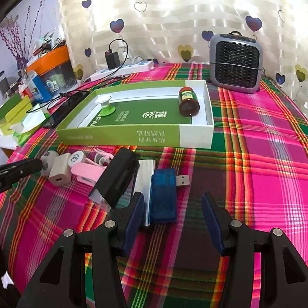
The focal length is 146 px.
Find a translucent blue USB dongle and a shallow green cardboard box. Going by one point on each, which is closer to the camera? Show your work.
Translucent blue USB dongle: at (163, 192), depth ≈ 12.5 cm
Shallow green cardboard box: at (134, 139), depth ≈ 17.6 cm
Depths: 12.5 < 17.6
Closer: translucent blue USB dongle
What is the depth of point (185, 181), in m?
0.14
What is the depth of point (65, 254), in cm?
4.5
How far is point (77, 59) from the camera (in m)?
0.41
